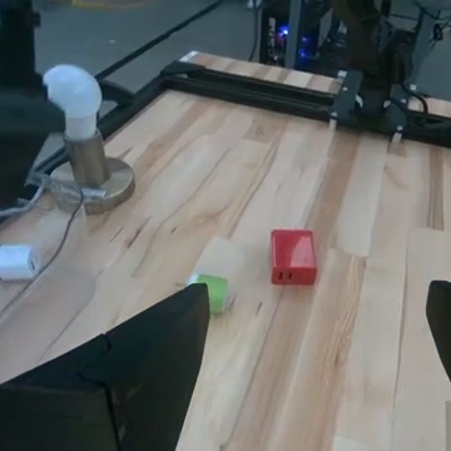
### Along the tool's pointing axis, how far past the tip is the red plug block at <293, 269>? Use mm. Roughly is fine.
286

### sideways offset the red plug block at <293, 269> vs gripper
Use mm. Roughly is fine.
left: 4

